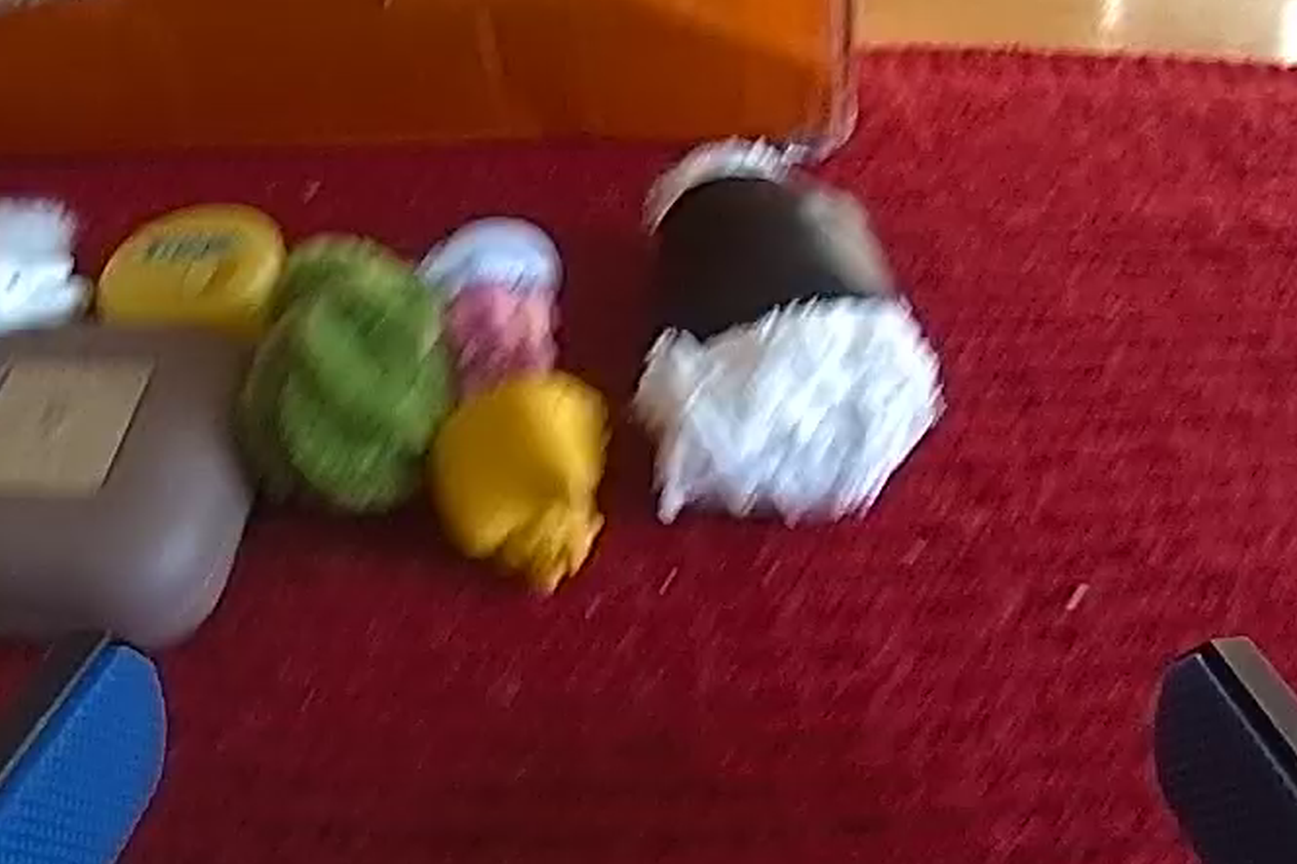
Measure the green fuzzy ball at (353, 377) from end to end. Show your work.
Actual span ~ 3.1 cm
Endpoints: (311, 499), (395, 256)
Apparent span = sqrt((395 - 311)**2 + (499 - 256)**2) = 257 px
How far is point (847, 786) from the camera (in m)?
0.11
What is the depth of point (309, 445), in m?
0.13
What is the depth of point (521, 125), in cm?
20.4
